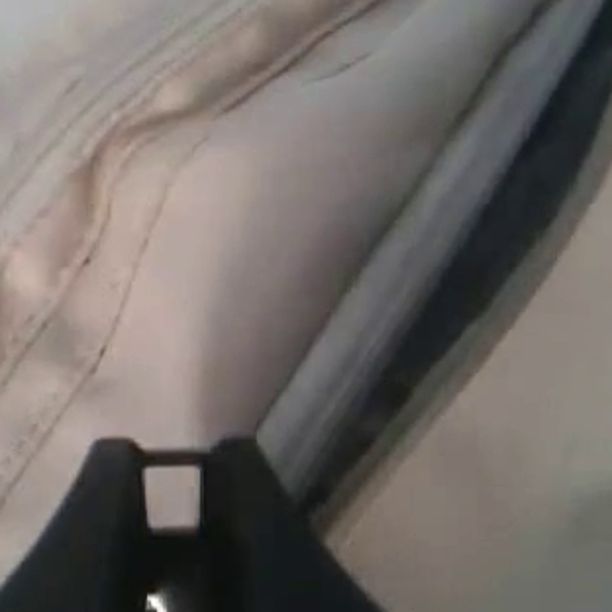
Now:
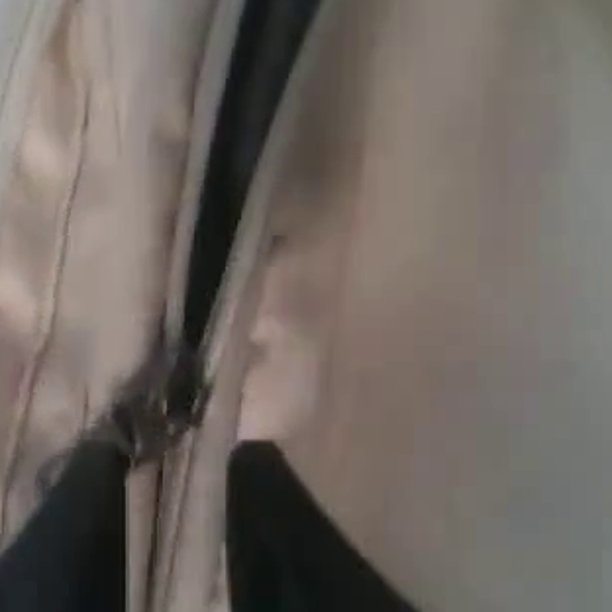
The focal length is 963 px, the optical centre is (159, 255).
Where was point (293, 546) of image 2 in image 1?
on the gripper
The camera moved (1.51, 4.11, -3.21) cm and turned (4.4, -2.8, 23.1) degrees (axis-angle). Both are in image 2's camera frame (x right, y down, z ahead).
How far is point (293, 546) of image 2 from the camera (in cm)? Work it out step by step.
Match in image 1: it moves with the camera, so can't triangulate
Depth by eye: about 9.0 cm
